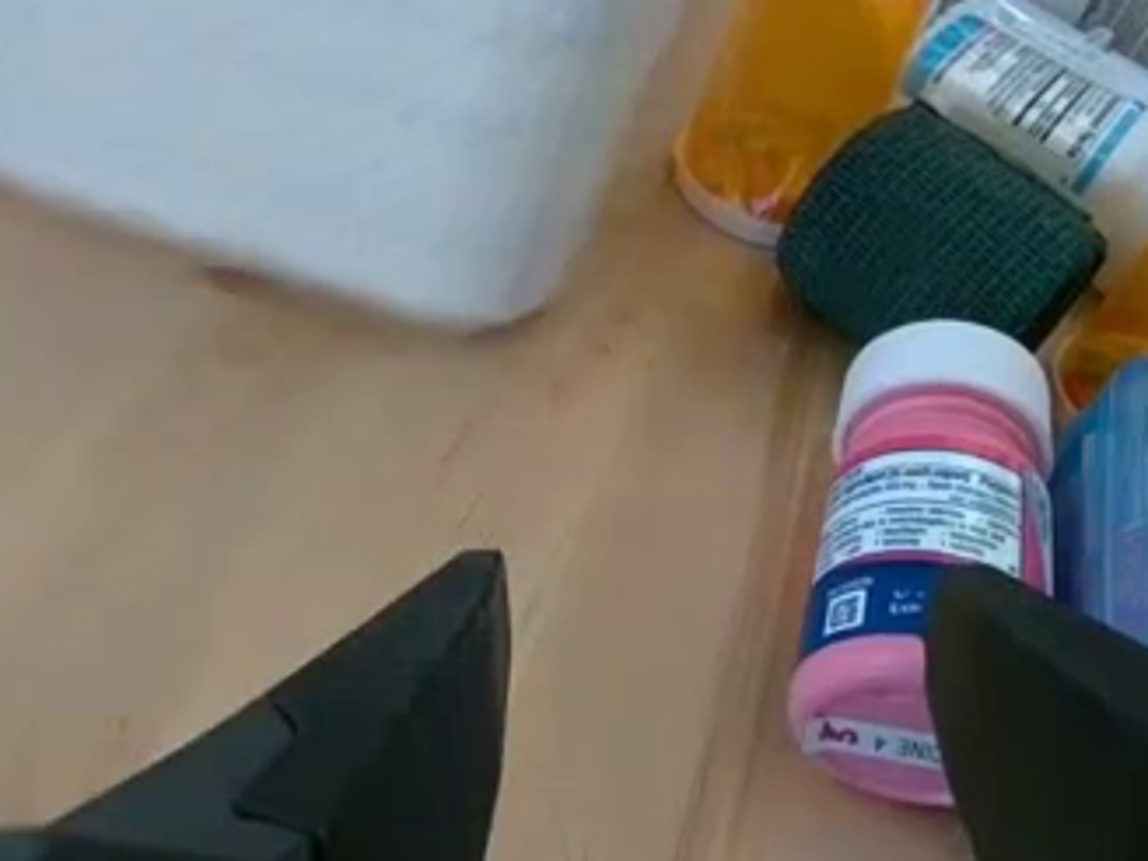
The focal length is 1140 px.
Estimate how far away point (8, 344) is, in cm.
18.1
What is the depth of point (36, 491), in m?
0.168
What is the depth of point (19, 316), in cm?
18.5
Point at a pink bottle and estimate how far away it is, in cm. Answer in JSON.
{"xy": [943, 404], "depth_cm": 19.6}
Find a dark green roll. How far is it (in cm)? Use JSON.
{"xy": [929, 232], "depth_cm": 23.3}
